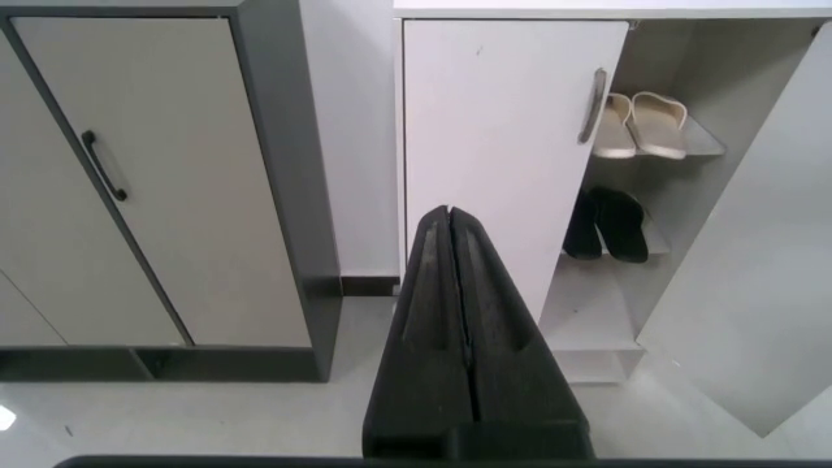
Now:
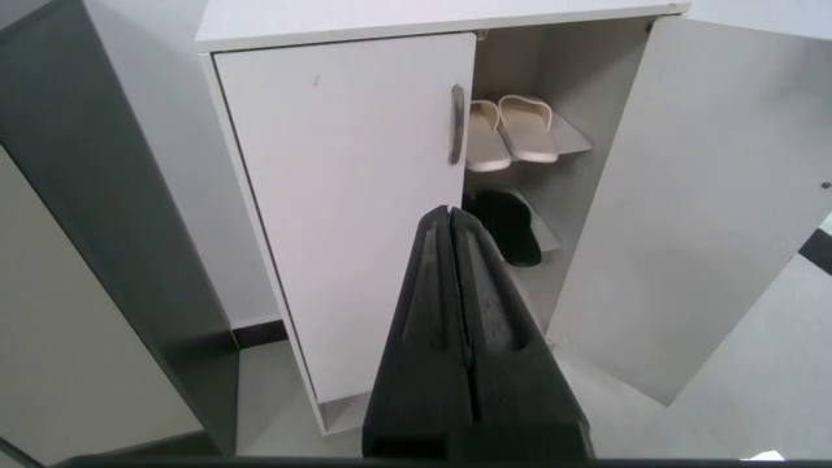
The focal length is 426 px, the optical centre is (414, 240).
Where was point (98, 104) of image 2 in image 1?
[290, 59]
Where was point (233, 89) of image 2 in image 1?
[411, 51]
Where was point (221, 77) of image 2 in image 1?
[405, 40]
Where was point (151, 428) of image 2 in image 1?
[273, 336]
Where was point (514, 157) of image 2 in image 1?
[639, 150]
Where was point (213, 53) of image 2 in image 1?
[404, 19]
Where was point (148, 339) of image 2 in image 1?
[292, 257]
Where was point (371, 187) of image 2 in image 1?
[503, 154]
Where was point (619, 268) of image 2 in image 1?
[731, 279]
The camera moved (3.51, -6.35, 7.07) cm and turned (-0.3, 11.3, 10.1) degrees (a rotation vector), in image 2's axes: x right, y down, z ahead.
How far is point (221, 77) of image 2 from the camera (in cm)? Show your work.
In image 1: (405, 40)
Lens distortion: small
Without the rotation = (405, 40) rotated by (0.3, -11.3, -10.1) degrees = (283, 43)
Disparity in x = 283 − 221 = 62 px
Pixels from centre = 283 − 414 = -131 px
Depth = (focal length × move right − pixels from centre × move ahead) / disparity = (426 × 3.51 − (-131) × 7.07) / 62 = (1495.26 − (-926.17)) / 62 = 2421.43 / 62 = 39.1 cm
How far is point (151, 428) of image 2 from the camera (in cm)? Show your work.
In image 1: (273, 336)
Lens distortion: small
Without the rotation = (273, 336) rotated by (0.3, -11.3, -10.1) degrees = (194, 375)
Disparity in y = 375 − 428 = -53 px
Pixels from centre = 375 − 240 = 135 px
Depth = (focal length × move down − pixels from centre × move ahead) / disparity = (426 × (-6.35) − 135 × 7.07) / (-53) = (-2705.1 − 954.45) / (-53) = -3659.55 / (-53) = 69.0 cm
